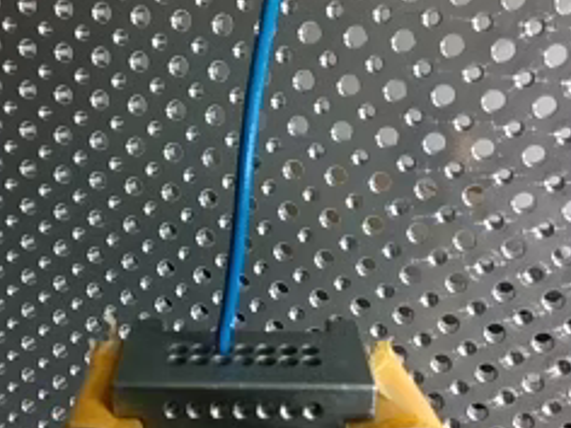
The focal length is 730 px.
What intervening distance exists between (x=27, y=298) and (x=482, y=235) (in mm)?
241

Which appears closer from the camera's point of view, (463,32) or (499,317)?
(463,32)

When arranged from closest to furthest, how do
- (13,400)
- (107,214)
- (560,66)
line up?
1. (560,66)
2. (107,214)
3. (13,400)

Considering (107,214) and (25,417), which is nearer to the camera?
(107,214)

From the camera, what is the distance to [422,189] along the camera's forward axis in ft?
1.083

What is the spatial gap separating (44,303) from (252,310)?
0.393 ft

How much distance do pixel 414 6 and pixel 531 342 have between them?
0.155 m

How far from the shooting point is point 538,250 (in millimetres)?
322

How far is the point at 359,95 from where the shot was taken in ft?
1.069

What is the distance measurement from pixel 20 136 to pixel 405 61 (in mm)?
196

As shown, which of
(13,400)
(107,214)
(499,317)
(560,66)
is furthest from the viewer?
(13,400)

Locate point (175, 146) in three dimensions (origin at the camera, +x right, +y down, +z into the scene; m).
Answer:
(-0.053, -0.033, 0.353)

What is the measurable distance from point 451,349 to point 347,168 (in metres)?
0.097

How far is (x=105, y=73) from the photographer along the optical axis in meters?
0.352

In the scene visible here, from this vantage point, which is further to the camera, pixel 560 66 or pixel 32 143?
pixel 32 143

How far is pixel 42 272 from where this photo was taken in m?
0.386

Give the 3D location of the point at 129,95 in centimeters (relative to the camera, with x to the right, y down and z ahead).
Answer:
(-7.5, -5.7, 35.2)

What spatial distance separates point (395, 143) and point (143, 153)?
0.121 metres

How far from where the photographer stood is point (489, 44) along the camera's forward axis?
309 mm

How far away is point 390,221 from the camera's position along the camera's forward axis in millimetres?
334

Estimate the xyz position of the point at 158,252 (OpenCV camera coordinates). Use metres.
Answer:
(-0.065, 0.020, 0.366)

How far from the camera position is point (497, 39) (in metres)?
0.308

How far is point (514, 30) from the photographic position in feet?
1.003
